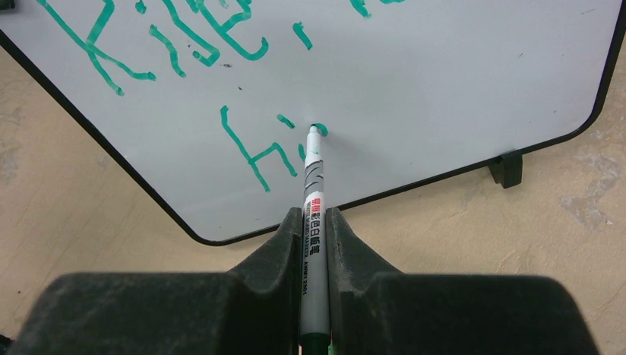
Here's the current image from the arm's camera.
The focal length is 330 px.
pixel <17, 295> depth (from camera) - 12 inches.
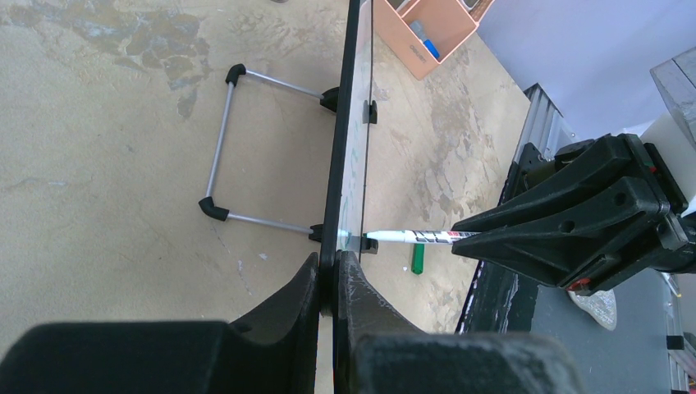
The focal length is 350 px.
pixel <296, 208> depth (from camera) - 14 inches.
